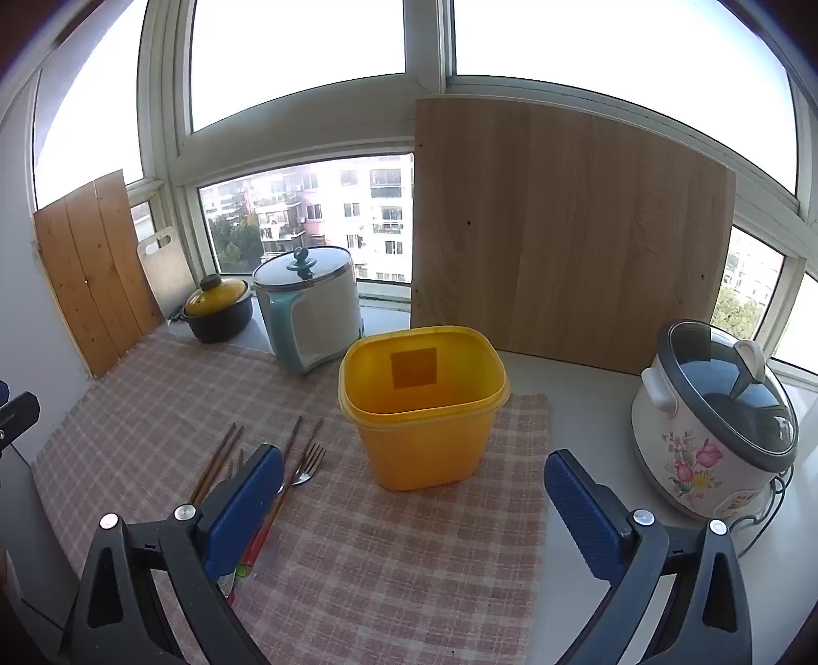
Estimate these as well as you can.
- Suppose the image is mirrored so that its top and bottom trade places. Is the teal handle seen at (282, 306) then on the left or right side?
= left
- To push the large wooden board seen at (566, 231) out of the shot without it ever being centred, should the camera turn right or left?
= left
